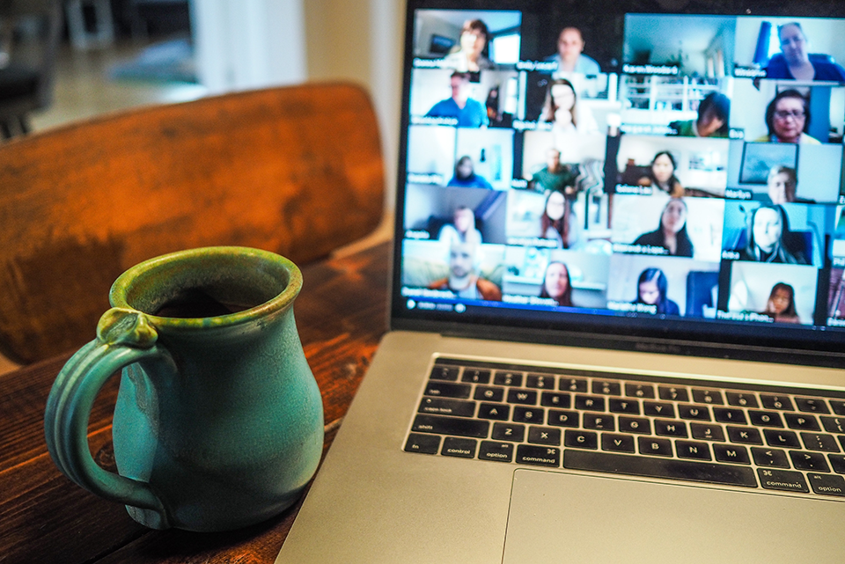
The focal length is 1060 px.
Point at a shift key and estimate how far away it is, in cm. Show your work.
Position in the image: (451, 426)
Edge pixels: (414, 422), (488, 429)
Size in the image = sqrt((488 - 414)^2 + (429 - 422)^2) = 74 px
Actual size ≈ 3.8 cm
Distance = focal length * actual size / size in the image = 1060 * 3.8 / 74 = 54.4 cm
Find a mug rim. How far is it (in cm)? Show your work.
Position in the image: (209, 321)
Edge pixels: (108, 293), (300, 282)
Size in the image = sqrt((300 - 108)^2 + (293 - 282)^2) = 192 px
Actual size ≈ 8.2 cm
Distance = focal length * actual size / size in the image = 1060 * 8.2 / 192 = 45.3 cm
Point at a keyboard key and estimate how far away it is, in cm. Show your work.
Position in the image: (660, 467)
Edge pixels: (563, 458), (755, 478)
Size in the image = sqrt((755 - 563)^2 + (478 - 458)^2) = 193 px
Actual size ≈ 9.1 cm
Distance = focal length * actual size / size in the image = 1060 * 9.1 / 193 = 50.0 cm
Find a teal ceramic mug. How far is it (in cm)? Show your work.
Position in the image: (195, 392)
Edge pixels: (161, 527), (232, 247)
Size in the image = sqrt((232 - 161)^2 + (527 - 247)^2) = 289 px
Actual size ≈ 12.1 cm
Distance = focal length * actual size / size in the image = 1060 * 12.1 / 289 = 44.4 cm
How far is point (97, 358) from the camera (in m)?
0.407
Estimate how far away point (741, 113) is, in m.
0.571
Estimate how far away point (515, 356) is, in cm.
59.4
